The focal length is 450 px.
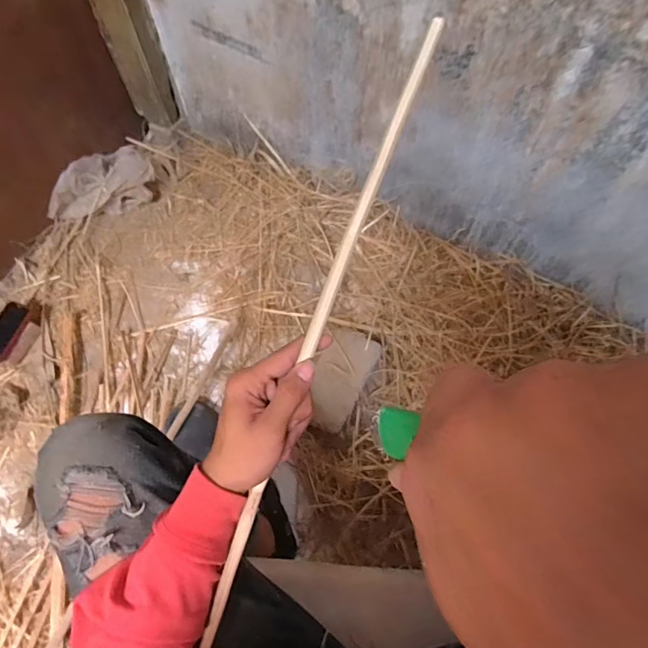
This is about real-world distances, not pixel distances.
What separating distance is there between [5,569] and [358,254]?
95.3 centimetres

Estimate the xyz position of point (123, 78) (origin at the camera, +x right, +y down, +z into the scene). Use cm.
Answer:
(-48.3, -57.9, 111.5)

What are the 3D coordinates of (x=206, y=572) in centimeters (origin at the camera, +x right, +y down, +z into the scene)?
(-9.8, 20.7, 35.1)

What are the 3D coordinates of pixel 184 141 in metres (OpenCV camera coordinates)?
(-0.369, -0.471, 1.215)

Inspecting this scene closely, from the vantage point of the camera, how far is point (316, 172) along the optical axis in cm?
107.6

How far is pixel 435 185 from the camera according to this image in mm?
936

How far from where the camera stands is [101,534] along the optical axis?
359mm

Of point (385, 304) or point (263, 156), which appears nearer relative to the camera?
point (385, 304)

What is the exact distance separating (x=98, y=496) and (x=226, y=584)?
0.133m

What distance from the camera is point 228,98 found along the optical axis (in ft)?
3.536

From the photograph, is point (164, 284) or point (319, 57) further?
point (164, 284)

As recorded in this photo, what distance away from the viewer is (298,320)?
3.248ft

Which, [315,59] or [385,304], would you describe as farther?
[385,304]

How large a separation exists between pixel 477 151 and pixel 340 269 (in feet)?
1.909

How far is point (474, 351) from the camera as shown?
2.974 feet

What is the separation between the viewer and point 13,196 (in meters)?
0.999

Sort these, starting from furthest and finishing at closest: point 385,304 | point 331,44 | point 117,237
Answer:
point 117,237, point 385,304, point 331,44

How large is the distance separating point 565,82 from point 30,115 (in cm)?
100.1

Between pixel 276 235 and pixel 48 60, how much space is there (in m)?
0.575

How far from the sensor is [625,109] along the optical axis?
2.174 feet

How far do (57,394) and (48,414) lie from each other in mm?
45

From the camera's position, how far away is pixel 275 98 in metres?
0.991

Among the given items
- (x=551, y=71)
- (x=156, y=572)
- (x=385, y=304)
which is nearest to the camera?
(x=156, y=572)
